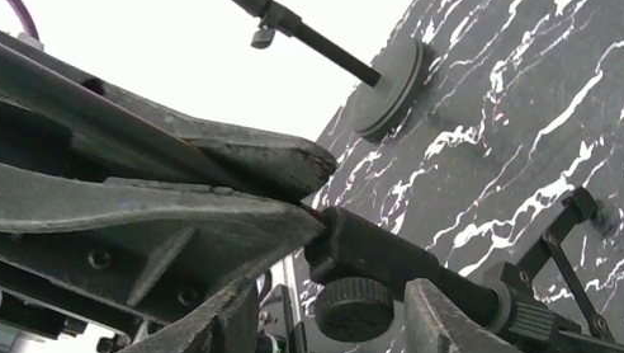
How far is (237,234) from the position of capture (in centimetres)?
14.5

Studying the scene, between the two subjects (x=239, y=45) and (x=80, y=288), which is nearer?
(x=80, y=288)

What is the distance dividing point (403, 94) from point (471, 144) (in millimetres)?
125

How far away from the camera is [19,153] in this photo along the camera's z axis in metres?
0.17

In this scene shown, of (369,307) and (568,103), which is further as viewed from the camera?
(568,103)

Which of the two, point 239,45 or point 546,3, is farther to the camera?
point 239,45

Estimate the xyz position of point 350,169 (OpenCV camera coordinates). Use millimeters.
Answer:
(41, -6, 570)

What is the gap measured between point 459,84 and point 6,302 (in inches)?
13.93

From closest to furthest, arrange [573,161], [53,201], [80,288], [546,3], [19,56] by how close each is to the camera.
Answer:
[19,56]
[53,201]
[80,288]
[573,161]
[546,3]

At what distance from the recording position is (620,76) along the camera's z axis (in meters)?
0.30

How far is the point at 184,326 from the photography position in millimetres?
105

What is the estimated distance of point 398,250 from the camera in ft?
0.52

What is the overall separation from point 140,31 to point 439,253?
1.467ft

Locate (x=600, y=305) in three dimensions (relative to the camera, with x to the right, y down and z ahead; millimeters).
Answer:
(137, 61, 246)

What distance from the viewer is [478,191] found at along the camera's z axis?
0.37 metres

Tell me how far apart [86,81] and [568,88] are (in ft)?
0.92

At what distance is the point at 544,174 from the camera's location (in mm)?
319

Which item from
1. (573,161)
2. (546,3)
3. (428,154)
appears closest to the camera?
(573,161)

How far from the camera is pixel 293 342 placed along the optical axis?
0.50 meters

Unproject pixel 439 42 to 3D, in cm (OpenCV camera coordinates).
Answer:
(12.2, -12.6, 52.3)

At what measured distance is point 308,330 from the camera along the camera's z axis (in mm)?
492

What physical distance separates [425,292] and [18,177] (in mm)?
115

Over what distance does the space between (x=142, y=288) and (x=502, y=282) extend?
0.12 meters
